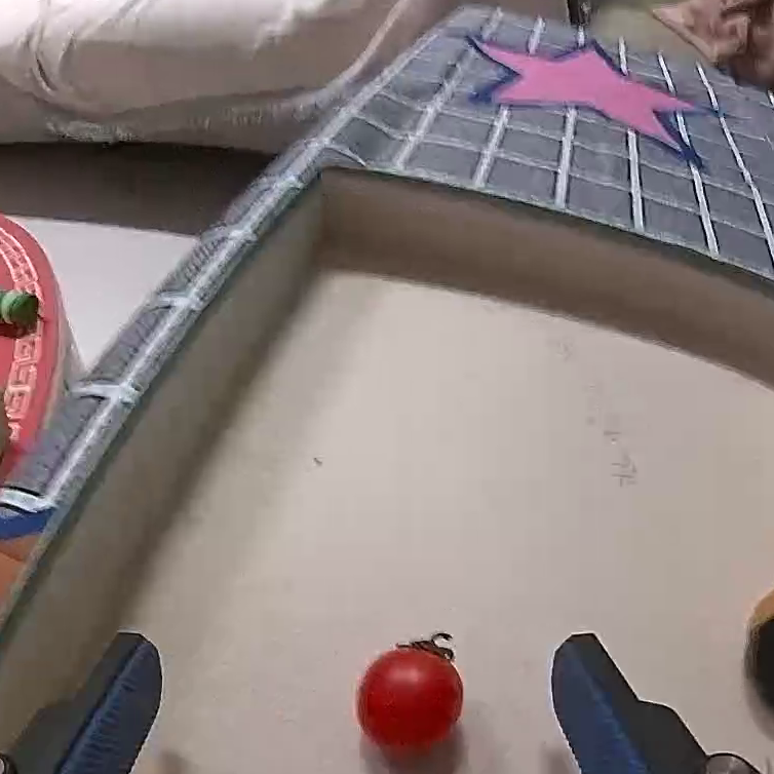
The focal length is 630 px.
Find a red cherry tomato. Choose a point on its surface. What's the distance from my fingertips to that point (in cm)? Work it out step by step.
Where the fingertips would meet: pixel (354, 638), depth: about 13.1 cm
Red cherry tomato: pixel (409, 701), depth: about 11.5 cm
Ahead = object depth - fingertip depth = 11.5 - 13.1 = -1.6 cm
Right of the fingertips: about 1.0 cm
Down from the fingertips: about 0.9 cm
Distance = sqrt(ahead^2 + right^2 + down^2) = sqrt((-1.6)^2 + 1.0^2 + 0.9^2) = 2.1 cm
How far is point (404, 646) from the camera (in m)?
0.132
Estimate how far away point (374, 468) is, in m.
0.170
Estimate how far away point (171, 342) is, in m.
0.152
